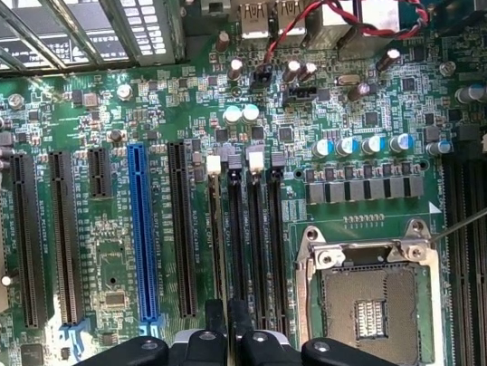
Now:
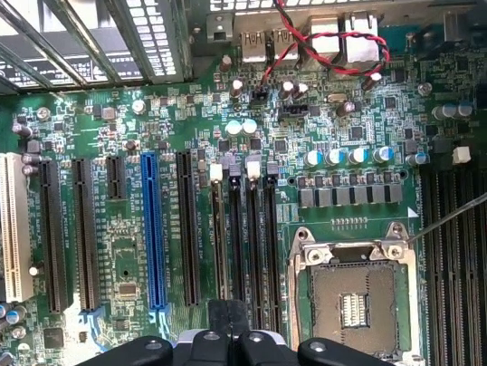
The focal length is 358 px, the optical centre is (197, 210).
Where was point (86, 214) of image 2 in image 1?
[66, 214]
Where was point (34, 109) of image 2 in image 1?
[6, 96]
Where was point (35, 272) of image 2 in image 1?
[9, 281]
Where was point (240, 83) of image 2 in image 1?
[239, 63]
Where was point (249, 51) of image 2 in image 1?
[249, 25]
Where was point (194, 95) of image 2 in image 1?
[187, 78]
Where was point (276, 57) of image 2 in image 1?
[280, 32]
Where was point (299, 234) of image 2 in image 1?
[307, 233]
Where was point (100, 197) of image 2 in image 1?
[83, 195]
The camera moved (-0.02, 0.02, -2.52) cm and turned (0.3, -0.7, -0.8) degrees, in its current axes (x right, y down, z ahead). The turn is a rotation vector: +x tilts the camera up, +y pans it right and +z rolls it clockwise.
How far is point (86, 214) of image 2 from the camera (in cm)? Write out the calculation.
Match in image 1: (66, 214)
Lens distortion: small
Without the rotation = (66, 214) rotated by (-0.3, 0.7, 0.8) degrees = (71, 214)
Shift in x = 71 - 86 = -15 px
Pixels from centre = 71 - 197 = -126 px
Depth = (focal length × move right - pixels from centre × move ahead) / shift = (358 × (-0.02) - (-126) × (-2.52)) / (-15) = (-7.16 - 317.52) / (-15) = -324.68 / (-15) = 21.6 cm
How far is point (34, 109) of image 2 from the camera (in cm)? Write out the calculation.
Match in image 1: (6, 96)
Lens distortion: small
Without the rotation = (6, 96) rotated by (-0.3, 0.7, 0.8) degrees = (13, 96)
Shift in x = 13 - 34 = -21 px
Pixels from centre = 13 - 197 = -184 px
Depth = (focal length × move right - pixels from centre × move ahead) / shift = (358 × (-0.02) - (-184) × (-2.52)) / (-21) = (-7.16 - 463.68) / (-21) = -470.84 / (-21) = 22.4 cm
